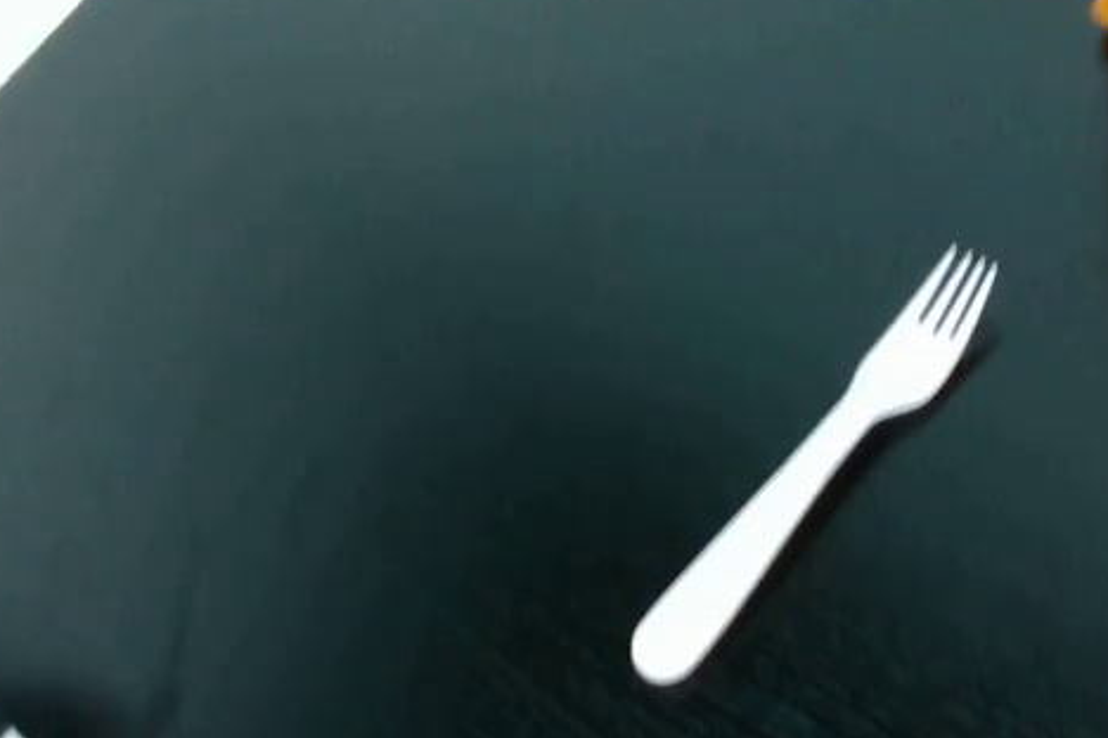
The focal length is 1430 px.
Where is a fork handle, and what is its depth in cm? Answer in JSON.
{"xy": [701, 599], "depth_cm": 43.5}
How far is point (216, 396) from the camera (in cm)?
55.1
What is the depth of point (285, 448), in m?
0.530
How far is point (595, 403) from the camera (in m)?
0.488
